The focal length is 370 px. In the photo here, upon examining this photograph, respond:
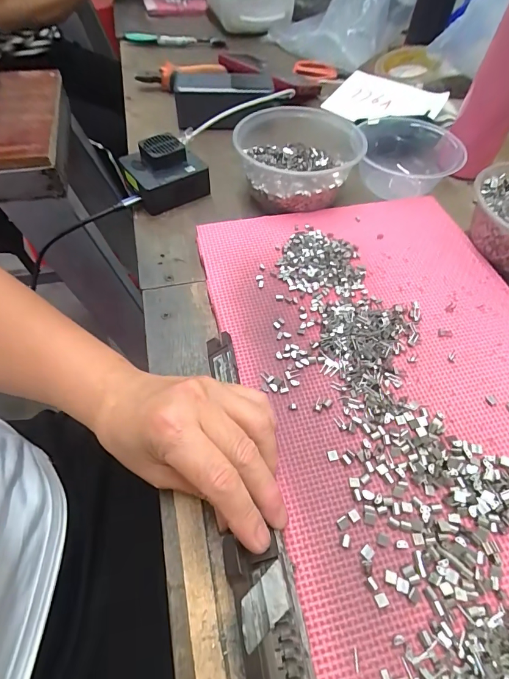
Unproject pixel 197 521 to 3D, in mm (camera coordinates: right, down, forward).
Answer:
(-36, 116, 236)

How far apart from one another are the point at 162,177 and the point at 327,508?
1.142 feet

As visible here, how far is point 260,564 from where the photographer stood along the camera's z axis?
206 millimetres

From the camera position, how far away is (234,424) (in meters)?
0.210

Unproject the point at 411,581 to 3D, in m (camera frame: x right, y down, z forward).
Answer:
(0.089, 0.137, 0.209)

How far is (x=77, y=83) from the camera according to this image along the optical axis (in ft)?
2.786

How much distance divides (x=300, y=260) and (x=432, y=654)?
0.286 metres

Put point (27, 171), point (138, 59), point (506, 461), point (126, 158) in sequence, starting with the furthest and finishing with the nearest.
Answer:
point (138, 59), point (27, 171), point (126, 158), point (506, 461)

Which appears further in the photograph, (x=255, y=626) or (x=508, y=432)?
(x=508, y=432)

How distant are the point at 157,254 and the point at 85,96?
2.470 feet

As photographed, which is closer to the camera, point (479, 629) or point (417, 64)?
point (479, 629)

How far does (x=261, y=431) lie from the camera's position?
8.54 inches

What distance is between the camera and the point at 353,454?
0.248 m

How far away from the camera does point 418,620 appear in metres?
0.199

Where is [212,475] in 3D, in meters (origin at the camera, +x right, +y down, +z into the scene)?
(-0.021, 0.068, 0.184)

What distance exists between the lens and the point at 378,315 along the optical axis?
1.020 ft

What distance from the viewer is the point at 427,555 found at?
21.6 cm

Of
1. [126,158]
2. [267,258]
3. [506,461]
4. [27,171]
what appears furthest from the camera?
[27,171]

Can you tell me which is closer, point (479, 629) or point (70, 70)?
point (479, 629)

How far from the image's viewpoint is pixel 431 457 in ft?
0.809

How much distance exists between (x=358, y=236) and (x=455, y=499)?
0.248 m

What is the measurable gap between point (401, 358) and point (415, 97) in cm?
46.5

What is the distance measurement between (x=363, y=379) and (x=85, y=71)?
0.953 metres
